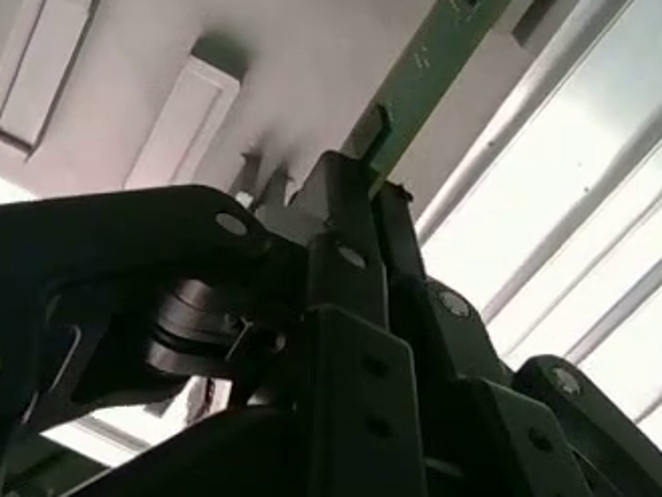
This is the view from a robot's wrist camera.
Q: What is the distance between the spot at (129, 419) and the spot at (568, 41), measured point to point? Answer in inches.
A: Approximately 8.6 inches.
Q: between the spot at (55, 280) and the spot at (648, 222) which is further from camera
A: Looks like the spot at (648, 222).
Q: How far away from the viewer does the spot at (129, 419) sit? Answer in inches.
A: Close to 12.8 inches.
